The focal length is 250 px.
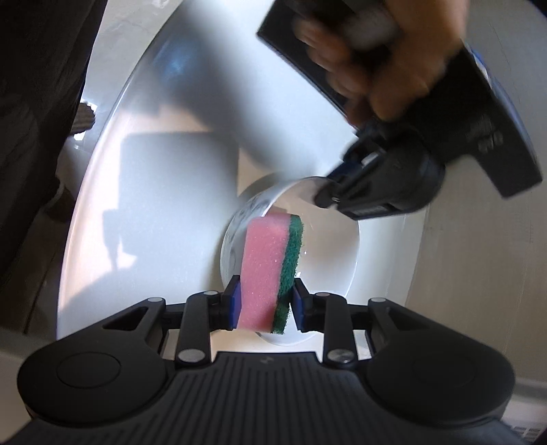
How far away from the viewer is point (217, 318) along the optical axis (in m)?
0.097

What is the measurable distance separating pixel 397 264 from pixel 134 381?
58.5 centimetres

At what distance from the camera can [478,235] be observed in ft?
1.431

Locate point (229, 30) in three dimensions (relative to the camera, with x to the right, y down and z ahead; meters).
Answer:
(-0.038, -0.198, 0.207)

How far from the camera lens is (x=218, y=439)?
0.032 meters

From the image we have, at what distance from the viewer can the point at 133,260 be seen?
187mm

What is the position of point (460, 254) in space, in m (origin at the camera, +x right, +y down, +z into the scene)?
(0.449, 0.073, 0.463)

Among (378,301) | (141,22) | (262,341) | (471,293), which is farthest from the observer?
(141,22)

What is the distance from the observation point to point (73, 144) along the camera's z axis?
0.689 metres

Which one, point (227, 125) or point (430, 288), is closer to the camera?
point (227, 125)

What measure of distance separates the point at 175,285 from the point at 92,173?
12.0cm

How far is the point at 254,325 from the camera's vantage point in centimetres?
12.9

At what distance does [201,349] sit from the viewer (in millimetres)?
61

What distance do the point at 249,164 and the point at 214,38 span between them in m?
0.137

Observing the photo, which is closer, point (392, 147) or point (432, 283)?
point (392, 147)

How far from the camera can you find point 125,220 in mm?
180

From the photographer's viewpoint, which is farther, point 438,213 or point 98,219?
point 438,213

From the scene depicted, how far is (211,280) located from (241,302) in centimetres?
11.4

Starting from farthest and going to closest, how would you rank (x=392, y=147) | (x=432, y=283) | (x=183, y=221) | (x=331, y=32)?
(x=432, y=283) > (x=183, y=221) > (x=392, y=147) > (x=331, y=32)

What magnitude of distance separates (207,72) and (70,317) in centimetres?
24.6

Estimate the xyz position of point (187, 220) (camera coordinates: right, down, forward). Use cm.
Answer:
(-6.8, -0.2, 21.5)

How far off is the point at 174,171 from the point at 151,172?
0.021 metres

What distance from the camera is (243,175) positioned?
9.64 inches
